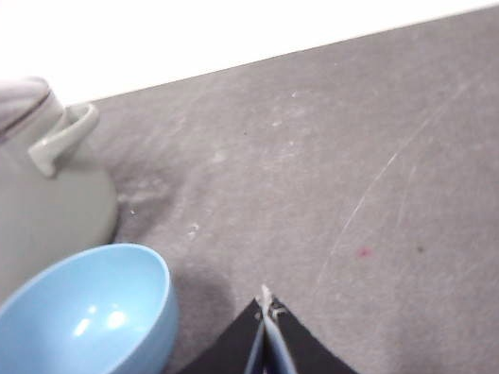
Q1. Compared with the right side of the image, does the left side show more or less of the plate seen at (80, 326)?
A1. More

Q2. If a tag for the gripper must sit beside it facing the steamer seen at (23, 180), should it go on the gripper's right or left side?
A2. Left

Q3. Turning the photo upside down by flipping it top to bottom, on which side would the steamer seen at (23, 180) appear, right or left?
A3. Left

